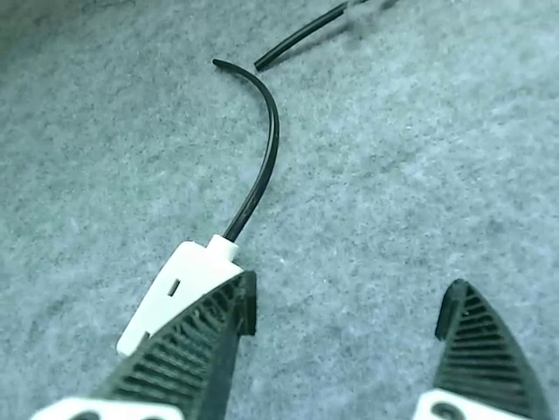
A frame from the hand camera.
Input: Identify whichever of the surface at (170, 374) and the surface at (430, 326) lies farther from the camera. Answer in JSON.
Output: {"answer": "surface at (430, 326)"}
Input: Tell me if the surface at (97, 337) is farther away than the surface at (458, 211). Answer in JSON.
Output: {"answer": true}
Input: What's the distance to the surface at (122, 101) from the camera position? Use cm. Answer in JSON.
Output: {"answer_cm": 23.1}
Input: Give me the direct distance from the surface at (122, 101) to the surface at (170, 374). Use cm. Answer in JSON.
Output: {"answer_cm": 19.2}
Input: For this image, determine the depth of the surface at (509, 247). Use cm. Answer in JSON.
Output: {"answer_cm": 13.8}
Input: The surface at (430, 326) and the surface at (97, 337): distance? Use cm. Answer in JSON.
Output: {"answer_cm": 14.2}
Input: Measure how far the surface at (509, 247) and the surface at (458, 211) are from each other. Use cm. Answer in JSON.
Output: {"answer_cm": 2.1}
